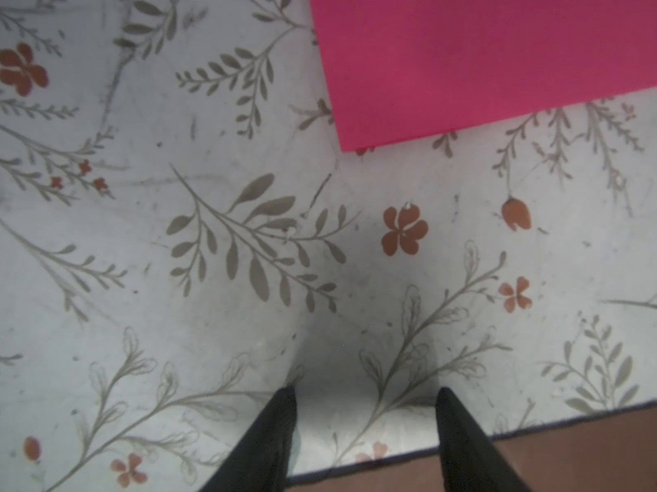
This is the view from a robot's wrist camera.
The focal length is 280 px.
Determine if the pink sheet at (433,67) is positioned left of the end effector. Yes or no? No.
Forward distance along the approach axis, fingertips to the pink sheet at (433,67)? I'd say 0.039 meters.
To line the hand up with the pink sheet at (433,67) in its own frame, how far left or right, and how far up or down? You'd move 0.022 meters right and 0.096 meters up.
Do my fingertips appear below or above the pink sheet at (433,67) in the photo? In the photo, the fingertips are below the pink sheet at (433,67).
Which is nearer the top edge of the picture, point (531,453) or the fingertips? The fingertips are closer to the top edge than point (531,453).
